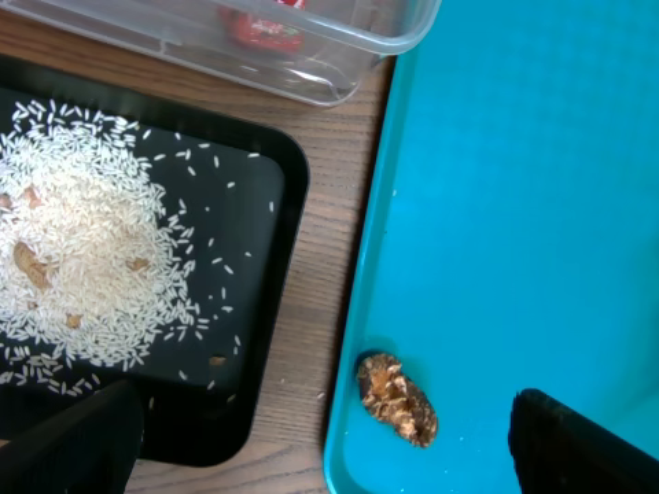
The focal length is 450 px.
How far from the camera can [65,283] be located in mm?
255

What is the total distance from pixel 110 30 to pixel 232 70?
7.0 centimetres

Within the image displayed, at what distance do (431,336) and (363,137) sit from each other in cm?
13.7

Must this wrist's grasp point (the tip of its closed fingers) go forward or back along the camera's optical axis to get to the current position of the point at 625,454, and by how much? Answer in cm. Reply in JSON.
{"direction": "back", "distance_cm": 3.0}

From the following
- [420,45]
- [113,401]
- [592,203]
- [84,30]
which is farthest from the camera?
[592,203]

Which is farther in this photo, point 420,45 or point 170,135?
point 420,45

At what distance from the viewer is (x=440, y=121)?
28.7cm

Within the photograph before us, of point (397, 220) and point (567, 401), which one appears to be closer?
point (397, 220)

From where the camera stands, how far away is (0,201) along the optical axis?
24.6 cm

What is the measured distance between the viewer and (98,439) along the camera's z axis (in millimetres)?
78

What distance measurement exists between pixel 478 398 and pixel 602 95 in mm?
225

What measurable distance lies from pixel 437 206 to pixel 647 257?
0.165 meters

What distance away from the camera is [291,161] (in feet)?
0.870

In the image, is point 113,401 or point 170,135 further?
point 170,135

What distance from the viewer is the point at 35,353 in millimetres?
255

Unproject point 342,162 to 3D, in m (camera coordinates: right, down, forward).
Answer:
(0.008, -0.053, 0.280)

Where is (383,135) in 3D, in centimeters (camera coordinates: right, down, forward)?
(3.3, -6.8, 27.3)

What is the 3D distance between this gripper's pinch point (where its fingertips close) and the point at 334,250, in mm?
191

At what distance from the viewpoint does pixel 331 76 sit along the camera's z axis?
0.264 m

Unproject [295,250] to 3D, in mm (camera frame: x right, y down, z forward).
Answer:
(-21, 2, 279)

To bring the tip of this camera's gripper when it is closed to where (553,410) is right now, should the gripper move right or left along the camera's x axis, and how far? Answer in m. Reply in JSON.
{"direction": "right", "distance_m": 0.042}

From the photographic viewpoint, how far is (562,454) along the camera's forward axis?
0.076m

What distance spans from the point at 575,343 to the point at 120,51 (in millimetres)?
351

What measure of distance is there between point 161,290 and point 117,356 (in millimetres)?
47

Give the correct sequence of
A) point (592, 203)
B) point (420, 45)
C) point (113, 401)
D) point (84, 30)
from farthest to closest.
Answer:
1. point (592, 203)
2. point (420, 45)
3. point (84, 30)
4. point (113, 401)

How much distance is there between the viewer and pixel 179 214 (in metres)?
0.263

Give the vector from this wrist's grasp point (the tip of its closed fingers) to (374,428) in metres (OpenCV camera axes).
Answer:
(0.030, 0.086, 0.197)
